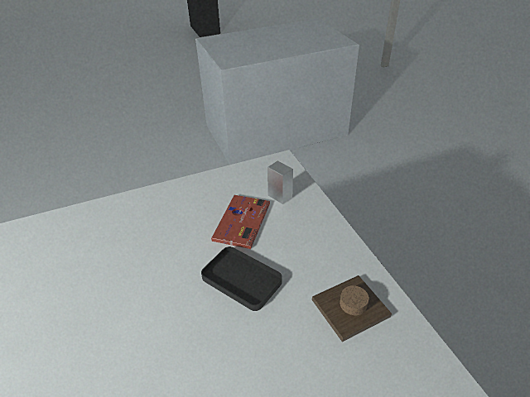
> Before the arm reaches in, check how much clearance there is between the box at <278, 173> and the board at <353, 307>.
0.215 m
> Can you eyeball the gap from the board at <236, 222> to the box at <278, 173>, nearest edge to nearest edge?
0.015 m
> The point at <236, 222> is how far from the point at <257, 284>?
0.144 m
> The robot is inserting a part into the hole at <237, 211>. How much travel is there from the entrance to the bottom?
0.005 m
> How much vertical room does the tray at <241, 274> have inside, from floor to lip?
0.012 m
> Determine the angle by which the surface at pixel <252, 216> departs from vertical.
89°
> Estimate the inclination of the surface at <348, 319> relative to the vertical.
90°
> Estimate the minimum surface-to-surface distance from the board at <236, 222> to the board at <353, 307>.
0.145 m
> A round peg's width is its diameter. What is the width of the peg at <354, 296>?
0.040 m
